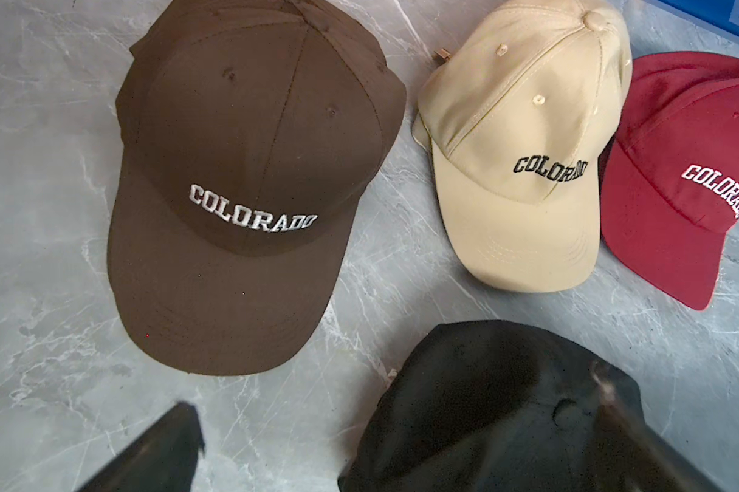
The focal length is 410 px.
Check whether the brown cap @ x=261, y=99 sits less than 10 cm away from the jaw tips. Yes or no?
no
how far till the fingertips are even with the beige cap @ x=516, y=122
25.3 cm
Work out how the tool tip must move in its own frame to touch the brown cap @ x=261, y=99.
left: 7.7 cm, then up: 2.9 cm, then forward: 16.0 cm
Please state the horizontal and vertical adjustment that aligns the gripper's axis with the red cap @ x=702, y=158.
right: 29.0 cm, then down: 6.1 cm
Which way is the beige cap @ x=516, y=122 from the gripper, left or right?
right
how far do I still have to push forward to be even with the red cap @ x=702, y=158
30.0 cm
